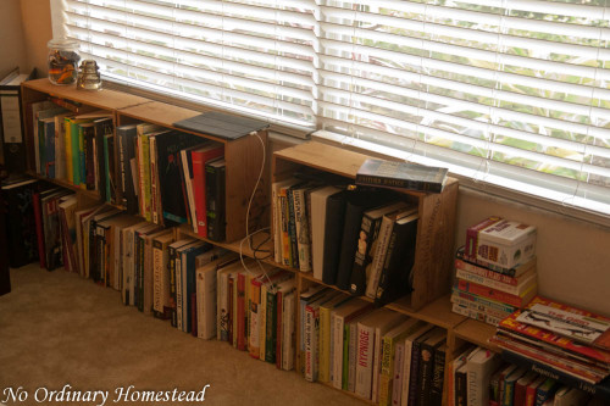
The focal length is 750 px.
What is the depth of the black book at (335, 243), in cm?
258.2
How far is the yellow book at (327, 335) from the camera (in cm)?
277.9
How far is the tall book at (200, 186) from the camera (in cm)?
293.0
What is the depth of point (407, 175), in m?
2.430
